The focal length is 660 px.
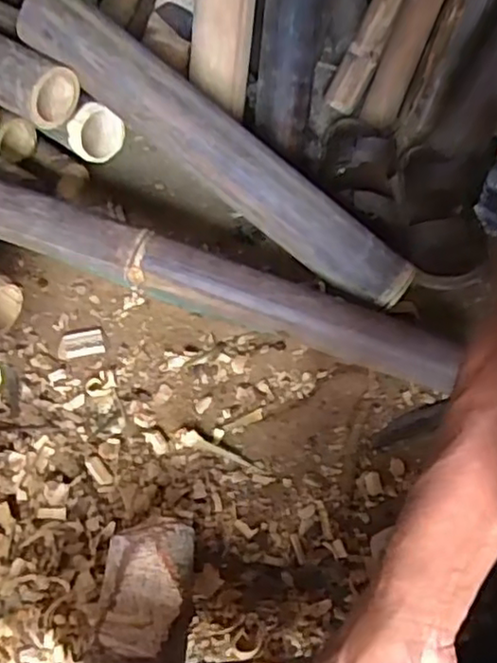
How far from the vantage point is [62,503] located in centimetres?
61.8

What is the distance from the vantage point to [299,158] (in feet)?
3.042

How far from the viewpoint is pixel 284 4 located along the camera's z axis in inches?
31.11

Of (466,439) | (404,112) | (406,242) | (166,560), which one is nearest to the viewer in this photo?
(466,439)

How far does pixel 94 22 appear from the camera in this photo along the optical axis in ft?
2.244

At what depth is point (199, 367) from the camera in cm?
72.9

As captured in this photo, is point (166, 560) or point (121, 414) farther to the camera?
point (121, 414)

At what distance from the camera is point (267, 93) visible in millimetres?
852

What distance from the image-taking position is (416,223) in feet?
2.757

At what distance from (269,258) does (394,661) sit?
1.873 feet

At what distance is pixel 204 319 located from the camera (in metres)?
0.772

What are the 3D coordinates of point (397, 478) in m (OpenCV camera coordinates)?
(0.150, 0.149, 0.662)

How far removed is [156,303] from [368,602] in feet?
1.619

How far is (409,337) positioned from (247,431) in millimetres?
192

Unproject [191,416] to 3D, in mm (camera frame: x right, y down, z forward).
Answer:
(-59, 89, 689)

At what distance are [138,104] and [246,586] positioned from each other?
49.1cm

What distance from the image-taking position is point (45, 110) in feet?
2.327

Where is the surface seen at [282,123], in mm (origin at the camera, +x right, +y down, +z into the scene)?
(43, -259, 847)

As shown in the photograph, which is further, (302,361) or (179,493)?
(302,361)

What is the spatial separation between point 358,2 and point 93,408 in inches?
34.14

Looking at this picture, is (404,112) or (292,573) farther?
(404,112)

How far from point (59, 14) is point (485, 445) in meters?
0.583

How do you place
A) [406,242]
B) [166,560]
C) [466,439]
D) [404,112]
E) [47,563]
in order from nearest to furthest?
[466,439] < [166,560] < [47,563] < [406,242] < [404,112]
